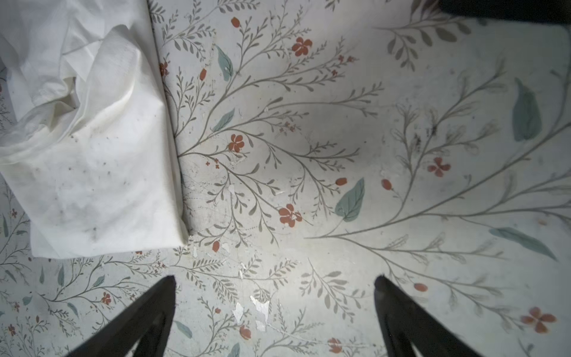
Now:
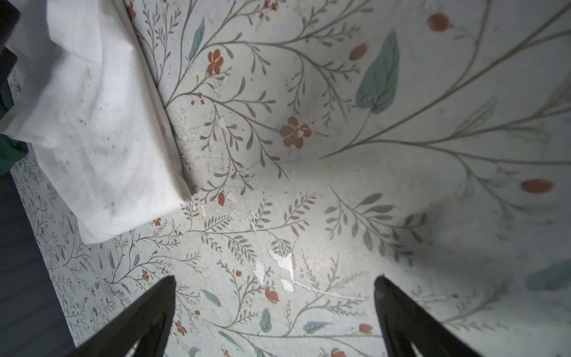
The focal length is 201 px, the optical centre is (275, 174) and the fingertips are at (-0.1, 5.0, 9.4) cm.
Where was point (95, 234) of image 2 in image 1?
[58, 251]
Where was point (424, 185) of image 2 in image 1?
[366, 273]
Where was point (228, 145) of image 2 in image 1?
[233, 206]
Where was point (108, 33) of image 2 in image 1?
[142, 88]
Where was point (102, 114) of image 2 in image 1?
[107, 143]
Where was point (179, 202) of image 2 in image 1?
[178, 244]
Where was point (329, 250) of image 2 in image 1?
[299, 303]
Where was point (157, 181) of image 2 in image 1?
[159, 222]
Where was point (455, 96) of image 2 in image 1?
[389, 227]
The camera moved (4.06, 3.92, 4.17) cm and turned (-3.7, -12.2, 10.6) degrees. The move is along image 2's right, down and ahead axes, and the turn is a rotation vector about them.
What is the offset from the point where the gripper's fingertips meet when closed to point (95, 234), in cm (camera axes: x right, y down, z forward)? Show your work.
Same point in image 1: (58, 251)
Lens distortion: small
Without the rotation = (58, 251) rotated by (3.7, 12.2, -10.6) degrees = (150, 253)
Shift in x = 150 − 95 = 55 px
Pixels from centre = 150 − 275 = -125 px
Depth = (focal length × move right − pixels from centre × move ahead) / shift = (201 × 4.06 − (-125) × 4.17) / 55 = (816.06 − (-521.25)) / 55 = 1337.31 / 55 = 24.3 cm
Right of the camera ≈ -21.9 cm
Down from the camera ≈ 6.9 cm
From the fingertips = (right, down, depth) − fingertips = (-21.9, 6.9, 24.3) − (-0.1, 5.0, 9.4) = (-21.8, 1.9, 14.9) cm
Between the fingers? no
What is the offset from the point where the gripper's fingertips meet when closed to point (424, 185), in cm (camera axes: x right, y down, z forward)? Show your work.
Same point in image 1: (366, 273)
Lens distortion: small, but non-square pixels can throw off triangulation
Estimated depth ≈ 9.5 cm
Right of the camera = (x − centre x) × depth / focal length = (424 − 275) × 9.5 / 201 = 7.0 cm
Down from the camera = (y − centre y) × depth / focal length = (185 − 174) × 9.5 / 201 = 0.5 cm
From the fingertips = (right, down, depth) − fingertips = (7.0, 0.5, 9.5) − (-0.1, 5.0, 9.4) = (7.1, -4.5, 0.1) cm
Between the fingers? no
